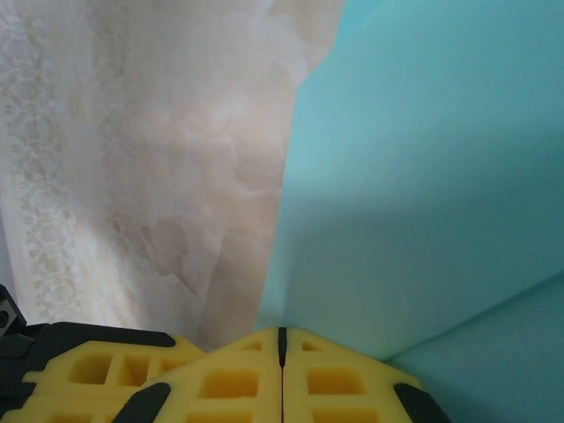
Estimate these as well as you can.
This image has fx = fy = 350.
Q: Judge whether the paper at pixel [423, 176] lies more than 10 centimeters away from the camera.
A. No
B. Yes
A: A
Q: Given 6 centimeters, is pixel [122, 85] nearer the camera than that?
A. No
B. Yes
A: A
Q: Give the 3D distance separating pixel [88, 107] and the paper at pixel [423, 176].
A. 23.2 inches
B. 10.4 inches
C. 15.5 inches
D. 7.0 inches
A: D
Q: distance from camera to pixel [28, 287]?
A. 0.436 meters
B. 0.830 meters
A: A
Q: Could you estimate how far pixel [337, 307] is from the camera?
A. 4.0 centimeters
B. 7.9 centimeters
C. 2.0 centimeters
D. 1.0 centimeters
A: B
